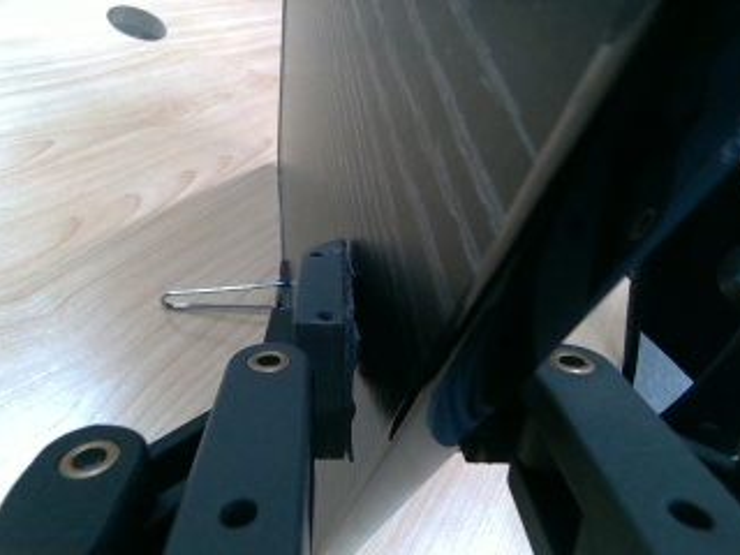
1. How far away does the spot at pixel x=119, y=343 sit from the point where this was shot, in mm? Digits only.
258
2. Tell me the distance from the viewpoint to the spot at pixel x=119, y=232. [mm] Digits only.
296
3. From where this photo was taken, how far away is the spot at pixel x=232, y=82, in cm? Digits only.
44.0
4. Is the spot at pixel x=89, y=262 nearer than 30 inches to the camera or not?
Yes.
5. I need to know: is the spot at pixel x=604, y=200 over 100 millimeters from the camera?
No.
